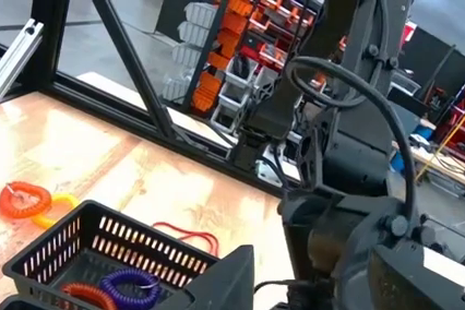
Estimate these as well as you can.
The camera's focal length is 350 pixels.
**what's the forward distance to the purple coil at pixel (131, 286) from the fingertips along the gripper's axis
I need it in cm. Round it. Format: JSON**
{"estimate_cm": 20}

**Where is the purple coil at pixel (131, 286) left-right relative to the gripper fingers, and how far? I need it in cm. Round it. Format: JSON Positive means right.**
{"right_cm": -15}

